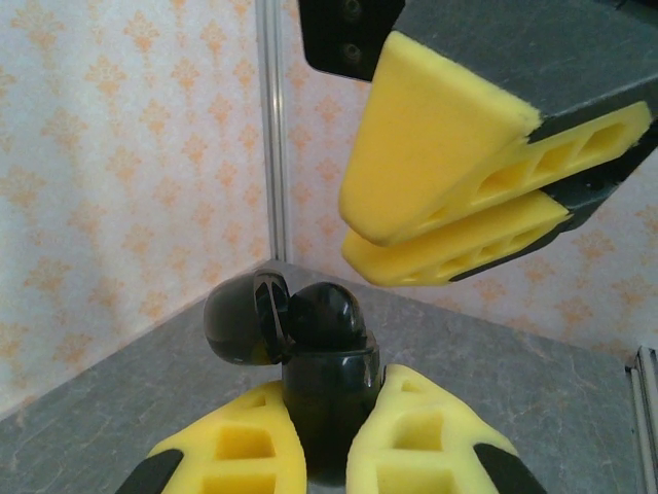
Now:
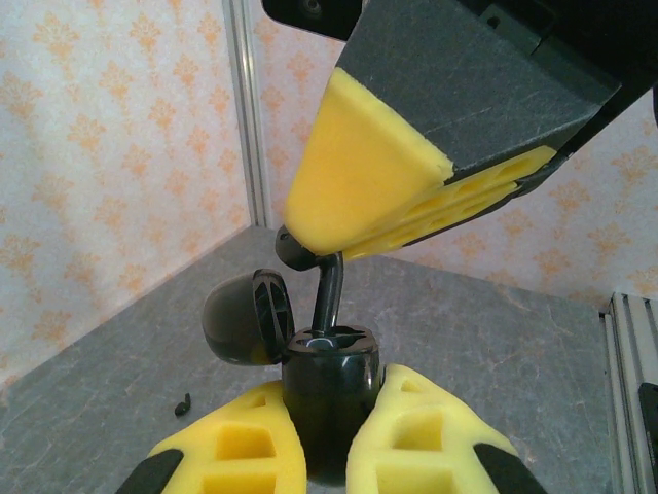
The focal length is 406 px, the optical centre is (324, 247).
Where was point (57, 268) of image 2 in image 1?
[83, 291]
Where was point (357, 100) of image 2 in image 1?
moved
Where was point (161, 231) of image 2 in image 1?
[185, 260]
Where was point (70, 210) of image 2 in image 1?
[101, 236]
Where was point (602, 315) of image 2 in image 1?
[629, 369]
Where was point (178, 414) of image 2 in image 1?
hidden
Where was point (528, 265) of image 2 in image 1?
[550, 312]
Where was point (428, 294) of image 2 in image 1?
[446, 338]
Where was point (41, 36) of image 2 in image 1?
[92, 76]
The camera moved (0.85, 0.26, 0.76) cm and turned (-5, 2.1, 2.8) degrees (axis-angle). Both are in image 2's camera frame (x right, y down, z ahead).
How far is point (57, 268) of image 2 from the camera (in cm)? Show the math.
Match in image 1: (83, 291)
Lens distortion: small
Without the rotation = (83, 291) rotated by (5, -2.1, -2.8) degrees = (66, 268)
Parallax in x = 66 − 57 = 9 px, too small to triangulate
Depth by eye ≈ 58.3 cm
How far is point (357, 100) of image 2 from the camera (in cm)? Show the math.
Match in image 1: it moved, so can't triangulate
Depth by eye ≈ 8.4 cm
